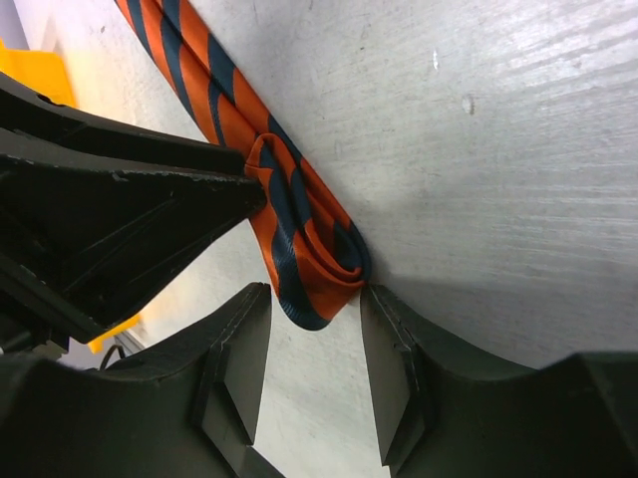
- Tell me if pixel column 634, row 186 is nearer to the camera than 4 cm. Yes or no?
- No.
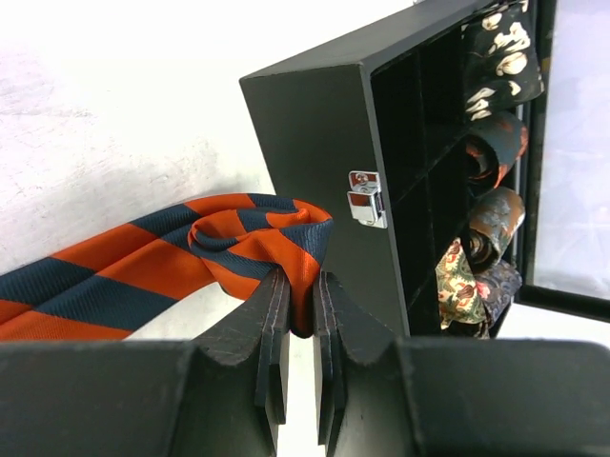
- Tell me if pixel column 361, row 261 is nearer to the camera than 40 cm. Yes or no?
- Yes.
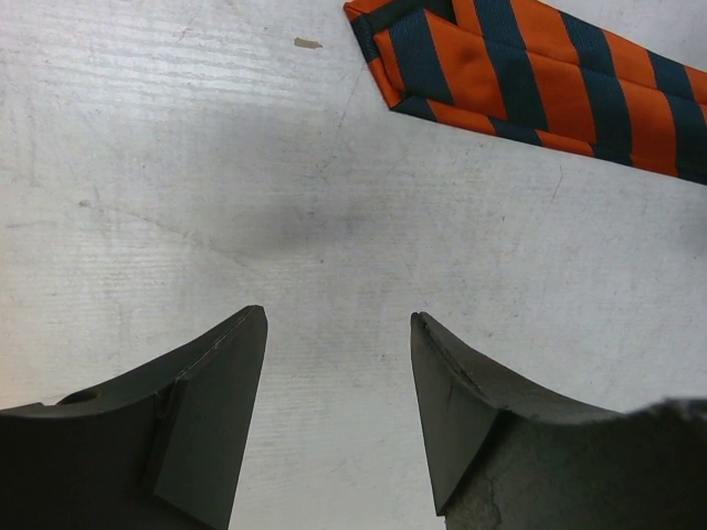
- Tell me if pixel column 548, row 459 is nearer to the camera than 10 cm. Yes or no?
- Yes.
